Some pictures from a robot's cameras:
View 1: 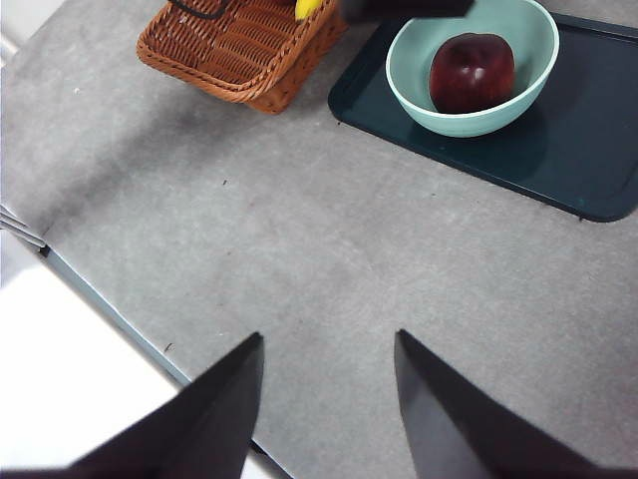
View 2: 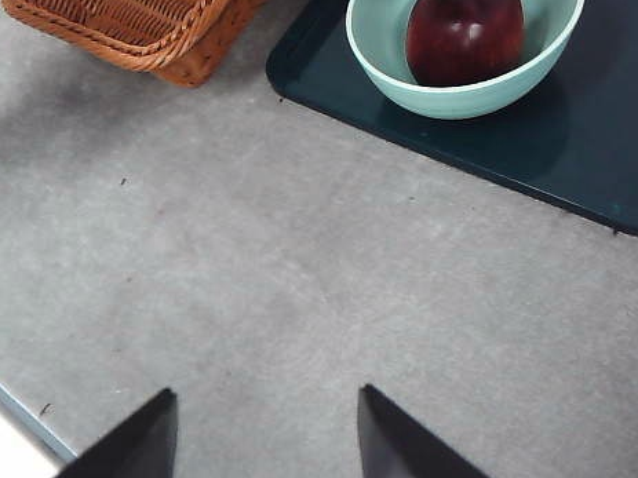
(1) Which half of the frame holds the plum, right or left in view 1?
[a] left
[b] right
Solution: b
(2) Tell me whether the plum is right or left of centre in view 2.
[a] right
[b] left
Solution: a
